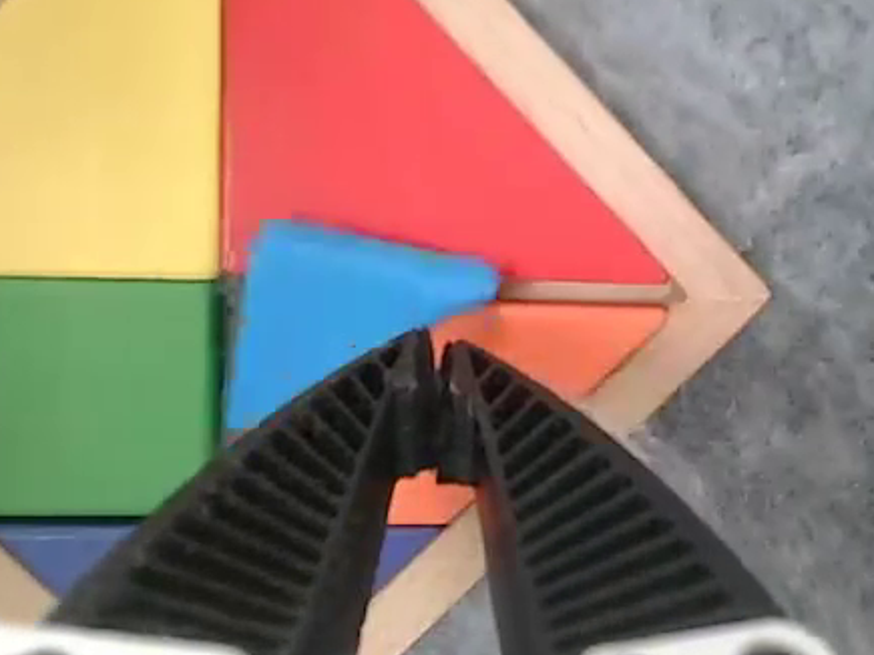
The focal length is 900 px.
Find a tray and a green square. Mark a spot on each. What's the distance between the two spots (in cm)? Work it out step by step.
Tray: pixel (505, 77), depth ≈ 14.1 cm
Green square: pixel (87, 392), depth ≈ 13.5 cm
Offset in the image plane ≈ 7.9 cm
Depth offset = 14.1 - 13.5 = 0.6 cm
Distance = sqrt(offset in the image plane^2 + depth offset^2) = sqrt(7.9^2 + 0.6^2) = 7.9 cm
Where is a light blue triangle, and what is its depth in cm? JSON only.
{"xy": [312, 318], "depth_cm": 13.8}
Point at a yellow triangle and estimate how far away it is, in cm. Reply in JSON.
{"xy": [83, 99], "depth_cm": 13.4}
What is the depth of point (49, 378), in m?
0.14
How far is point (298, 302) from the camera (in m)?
0.14
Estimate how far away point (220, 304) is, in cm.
14.1
